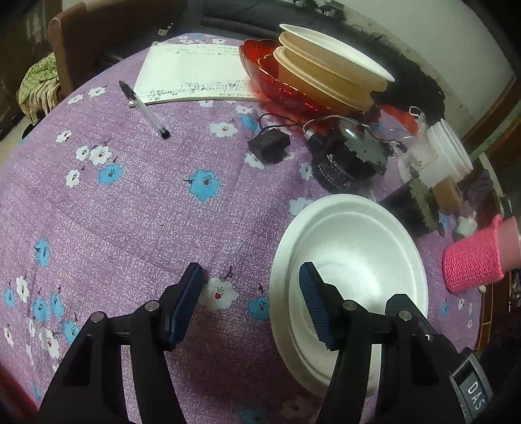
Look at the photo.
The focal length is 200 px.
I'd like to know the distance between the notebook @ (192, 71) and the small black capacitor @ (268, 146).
167 mm
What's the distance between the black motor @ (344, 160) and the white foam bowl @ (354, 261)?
82 mm
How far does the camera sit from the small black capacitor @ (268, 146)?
169 mm
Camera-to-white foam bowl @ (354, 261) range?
142 mm
